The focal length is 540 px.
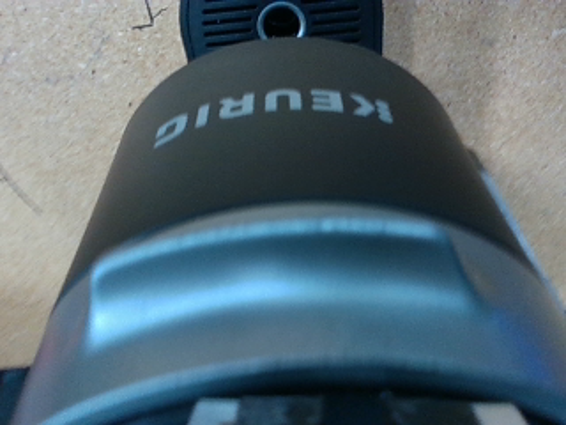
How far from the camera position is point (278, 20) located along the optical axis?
318 mm

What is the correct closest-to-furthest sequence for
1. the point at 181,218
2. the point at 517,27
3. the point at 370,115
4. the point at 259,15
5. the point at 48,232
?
1. the point at 181,218
2. the point at 370,115
3. the point at 259,15
4. the point at 517,27
5. the point at 48,232

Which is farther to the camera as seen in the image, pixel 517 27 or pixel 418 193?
pixel 517 27

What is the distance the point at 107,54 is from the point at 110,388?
0.325 meters

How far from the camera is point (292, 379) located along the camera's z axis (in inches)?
2.80

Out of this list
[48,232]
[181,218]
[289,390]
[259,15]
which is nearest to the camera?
[289,390]

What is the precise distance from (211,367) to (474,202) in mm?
66

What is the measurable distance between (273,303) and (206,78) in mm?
82

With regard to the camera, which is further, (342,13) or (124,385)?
(342,13)

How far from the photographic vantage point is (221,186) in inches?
3.97

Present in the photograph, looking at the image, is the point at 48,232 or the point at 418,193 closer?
the point at 418,193

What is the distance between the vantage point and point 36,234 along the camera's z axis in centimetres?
45.3

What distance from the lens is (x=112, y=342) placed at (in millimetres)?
78

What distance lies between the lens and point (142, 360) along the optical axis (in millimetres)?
74

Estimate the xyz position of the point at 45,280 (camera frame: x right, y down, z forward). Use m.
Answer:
(-0.221, 0.062, 0.488)

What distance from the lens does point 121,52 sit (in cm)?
35.6

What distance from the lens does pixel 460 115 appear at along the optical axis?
39.4 centimetres

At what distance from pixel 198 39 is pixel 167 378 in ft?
0.922

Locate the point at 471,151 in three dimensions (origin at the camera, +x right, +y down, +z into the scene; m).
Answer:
(0.136, -0.046, 0.412)

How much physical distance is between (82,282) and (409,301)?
6.0 centimetres

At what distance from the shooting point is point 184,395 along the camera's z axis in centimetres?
7.2

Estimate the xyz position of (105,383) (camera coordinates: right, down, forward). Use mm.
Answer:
(-25, 23, 74)

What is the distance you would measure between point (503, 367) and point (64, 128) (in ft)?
1.239
